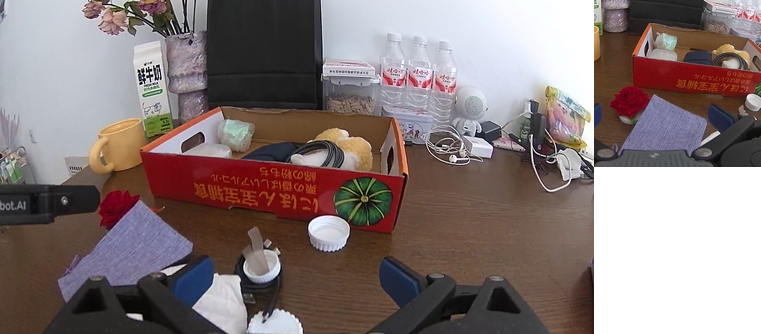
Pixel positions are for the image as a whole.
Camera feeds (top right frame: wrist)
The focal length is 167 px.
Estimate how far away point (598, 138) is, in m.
0.221
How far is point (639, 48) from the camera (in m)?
0.343
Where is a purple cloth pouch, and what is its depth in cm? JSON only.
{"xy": [667, 128], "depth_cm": 23.1}
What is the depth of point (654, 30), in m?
0.507
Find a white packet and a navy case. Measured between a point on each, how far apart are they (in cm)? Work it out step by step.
White packet: at (665, 54), depth: about 39.1 cm
Navy case: at (697, 56), depth: about 40.4 cm
Gap in the image plane: about 8.1 cm
Depth gap = 40.4 - 39.1 = 1.3 cm
Distance = sqrt(gap in the image plane^2 + depth gap^2) = sqrt(8.1^2 + 1.3^2) = 8.2 cm
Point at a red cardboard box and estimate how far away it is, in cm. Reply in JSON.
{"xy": [700, 80], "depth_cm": 31.2}
